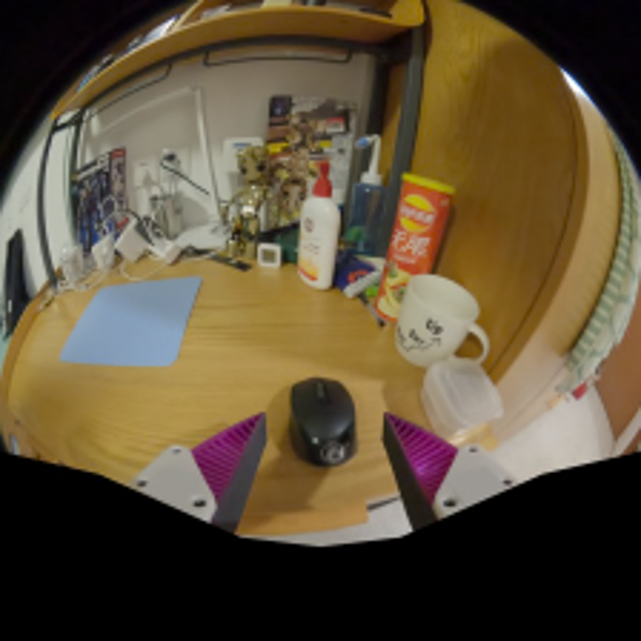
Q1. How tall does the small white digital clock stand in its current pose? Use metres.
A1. 0.041

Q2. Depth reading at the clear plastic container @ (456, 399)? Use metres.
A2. 0.212

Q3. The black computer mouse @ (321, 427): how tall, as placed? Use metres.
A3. 0.039

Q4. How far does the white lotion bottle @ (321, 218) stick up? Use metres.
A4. 0.158

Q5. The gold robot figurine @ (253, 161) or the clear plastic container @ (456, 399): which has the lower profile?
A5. clear plastic container

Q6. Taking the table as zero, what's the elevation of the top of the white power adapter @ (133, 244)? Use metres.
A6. 0.094

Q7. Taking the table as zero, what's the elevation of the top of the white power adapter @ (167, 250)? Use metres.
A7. 0.042

